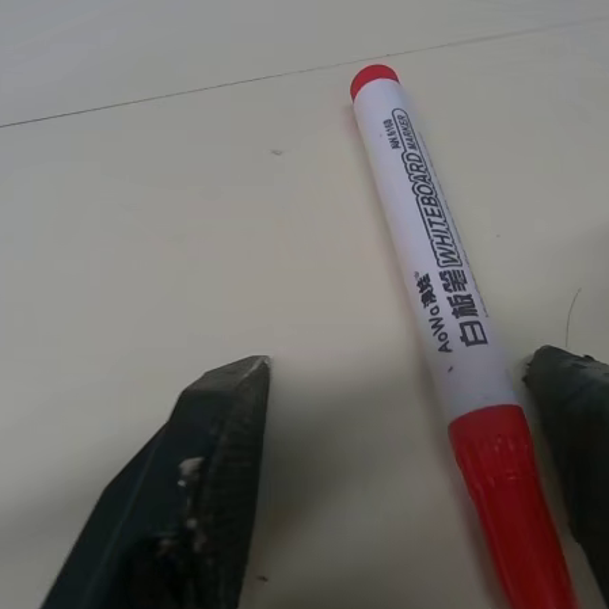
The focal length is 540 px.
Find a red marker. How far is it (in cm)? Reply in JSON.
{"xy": [456, 341], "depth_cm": 9.6}
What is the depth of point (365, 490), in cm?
9.1
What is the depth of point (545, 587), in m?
0.077
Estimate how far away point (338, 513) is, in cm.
8.9
